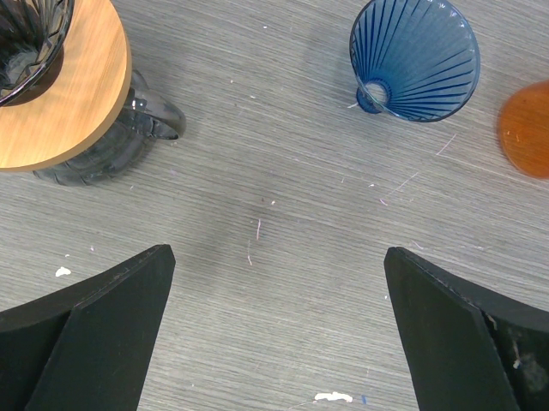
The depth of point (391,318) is 12 inches.
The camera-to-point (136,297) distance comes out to 5 inches.
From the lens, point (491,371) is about 3 inches away.
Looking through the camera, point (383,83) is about 13 inches away.
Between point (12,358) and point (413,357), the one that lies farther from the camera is point (413,357).
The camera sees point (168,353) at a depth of 11 inches.
